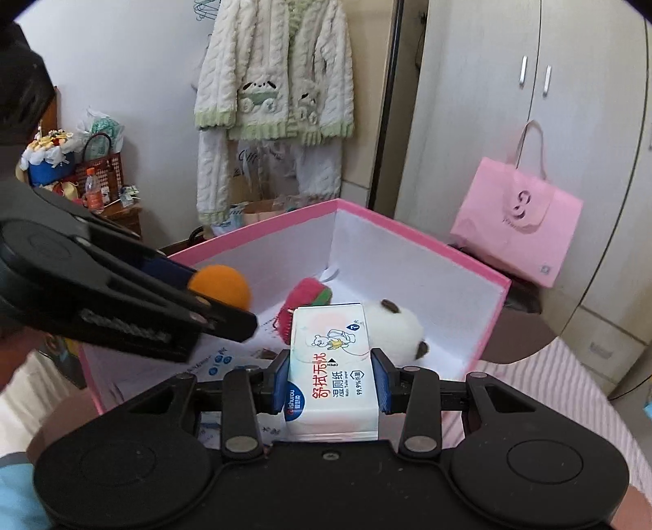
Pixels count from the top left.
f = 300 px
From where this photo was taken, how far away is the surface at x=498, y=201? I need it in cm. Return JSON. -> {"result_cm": 69.1}
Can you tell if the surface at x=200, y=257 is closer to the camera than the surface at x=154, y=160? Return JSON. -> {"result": true}
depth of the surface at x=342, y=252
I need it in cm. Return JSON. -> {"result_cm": 35.8}
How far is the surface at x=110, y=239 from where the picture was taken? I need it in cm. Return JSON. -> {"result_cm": 13.6}
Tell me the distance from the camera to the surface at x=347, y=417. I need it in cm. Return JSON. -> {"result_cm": 11.2}
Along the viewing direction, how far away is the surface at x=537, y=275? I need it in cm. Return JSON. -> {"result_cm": 63.9}
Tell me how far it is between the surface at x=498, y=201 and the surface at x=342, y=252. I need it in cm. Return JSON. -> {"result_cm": 57.5}
